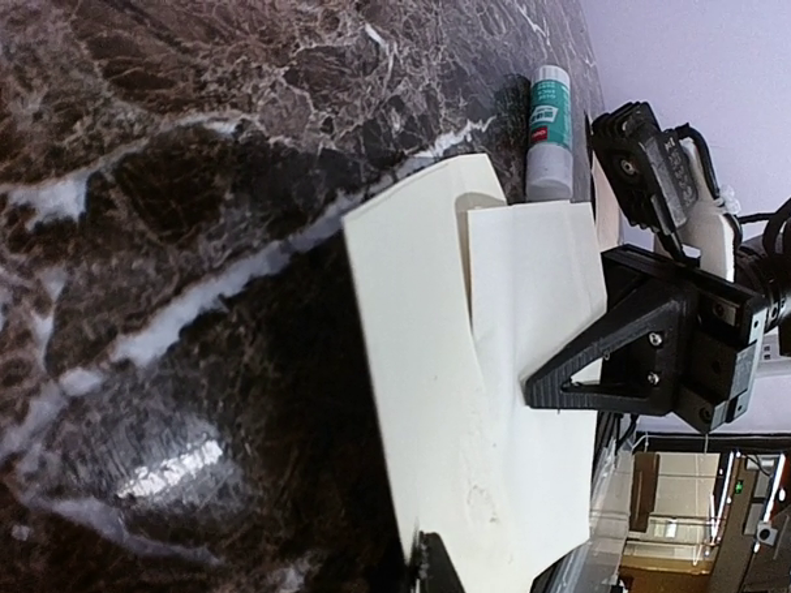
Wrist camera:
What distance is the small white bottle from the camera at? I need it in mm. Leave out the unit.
198
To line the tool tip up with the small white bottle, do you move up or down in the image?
up
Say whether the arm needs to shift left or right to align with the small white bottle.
right
